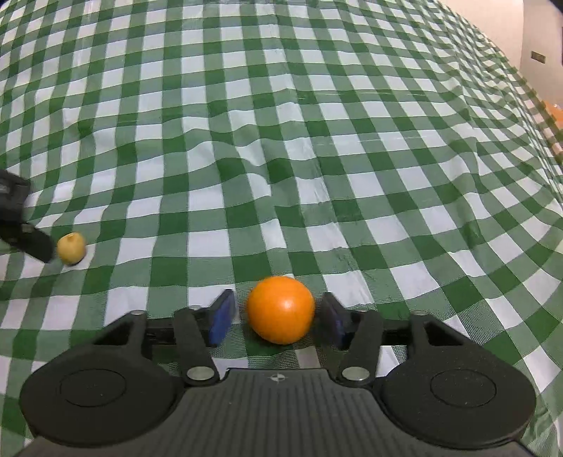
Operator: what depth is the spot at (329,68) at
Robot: Looks like 32.7 centimetres.
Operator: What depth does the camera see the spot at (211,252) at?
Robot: That's 19.7 centimetres.
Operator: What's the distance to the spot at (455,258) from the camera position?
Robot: It's roughly 19.2 centimetres from the lens.
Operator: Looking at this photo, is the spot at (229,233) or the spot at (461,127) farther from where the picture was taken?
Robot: Farther: the spot at (461,127)
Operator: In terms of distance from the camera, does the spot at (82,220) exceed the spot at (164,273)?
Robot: Yes
